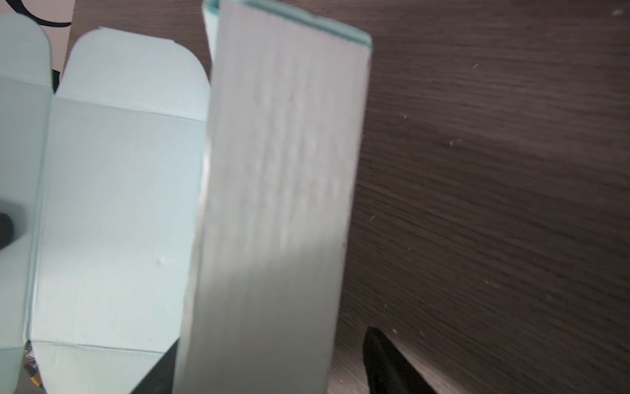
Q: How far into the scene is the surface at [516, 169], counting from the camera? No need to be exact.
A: 11 centimetres
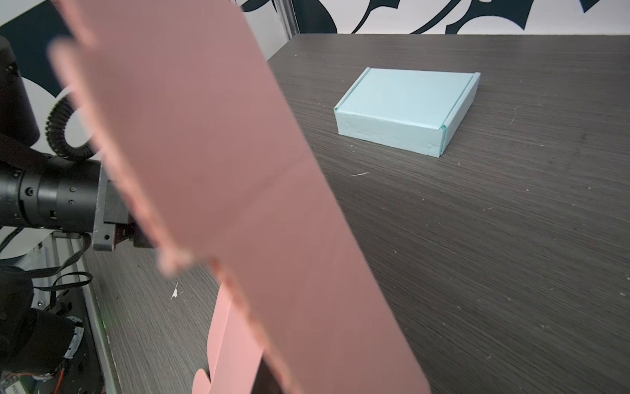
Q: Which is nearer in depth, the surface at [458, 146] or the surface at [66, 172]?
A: the surface at [66, 172]
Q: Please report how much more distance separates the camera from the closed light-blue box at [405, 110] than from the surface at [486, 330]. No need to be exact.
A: 12 centimetres
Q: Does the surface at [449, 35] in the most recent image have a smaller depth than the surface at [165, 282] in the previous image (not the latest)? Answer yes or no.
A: no
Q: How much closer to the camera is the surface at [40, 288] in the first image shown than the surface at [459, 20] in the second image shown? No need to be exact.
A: 38 centimetres
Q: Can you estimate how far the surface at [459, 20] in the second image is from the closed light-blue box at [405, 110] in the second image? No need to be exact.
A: 30 centimetres
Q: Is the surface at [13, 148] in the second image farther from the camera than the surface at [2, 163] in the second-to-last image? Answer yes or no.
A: yes
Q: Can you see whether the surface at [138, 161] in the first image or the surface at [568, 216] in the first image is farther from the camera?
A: the surface at [138, 161] in the first image
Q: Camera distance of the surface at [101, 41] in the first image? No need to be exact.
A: 13 centimetres
